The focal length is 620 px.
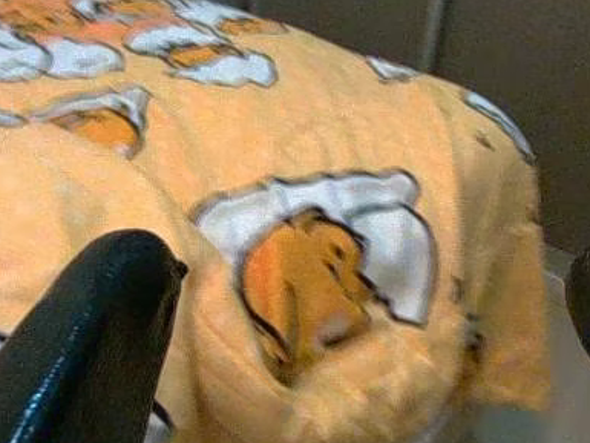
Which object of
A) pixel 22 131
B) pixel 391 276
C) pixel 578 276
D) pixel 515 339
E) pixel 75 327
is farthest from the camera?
pixel 515 339

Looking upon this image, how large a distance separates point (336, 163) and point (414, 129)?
0.401ft

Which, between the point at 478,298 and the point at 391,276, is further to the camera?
the point at 478,298

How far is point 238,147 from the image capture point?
0.561 m

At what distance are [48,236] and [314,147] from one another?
0.870ft

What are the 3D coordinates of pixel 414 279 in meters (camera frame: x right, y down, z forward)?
(0.105, 0.052, 0.543)

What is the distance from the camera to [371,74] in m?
0.766

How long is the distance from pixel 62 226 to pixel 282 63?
431 mm

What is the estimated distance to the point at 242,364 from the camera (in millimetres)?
392

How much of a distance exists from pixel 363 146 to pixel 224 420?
0.304 m

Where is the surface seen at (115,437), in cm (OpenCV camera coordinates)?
(-2.2, 2.6, 7.7)

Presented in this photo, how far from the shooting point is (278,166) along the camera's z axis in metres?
0.544

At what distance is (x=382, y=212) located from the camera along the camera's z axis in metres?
0.549

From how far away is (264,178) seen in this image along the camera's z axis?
1.727 ft

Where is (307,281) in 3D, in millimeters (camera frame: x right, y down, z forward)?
(10, 46, 479)

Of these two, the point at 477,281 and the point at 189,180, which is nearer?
the point at 189,180

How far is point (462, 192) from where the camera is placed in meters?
0.606

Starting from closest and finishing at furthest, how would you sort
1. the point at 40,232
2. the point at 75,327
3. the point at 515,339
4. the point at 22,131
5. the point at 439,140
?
the point at 75,327 → the point at 40,232 → the point at 22,131 → the point at 439,140 → the point at 515,339

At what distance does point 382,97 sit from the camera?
698 millimetres

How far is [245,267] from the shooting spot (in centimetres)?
45.9

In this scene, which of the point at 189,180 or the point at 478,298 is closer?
the point at 189,180

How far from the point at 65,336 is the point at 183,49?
29.77 inches

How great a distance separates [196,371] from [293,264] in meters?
0.122
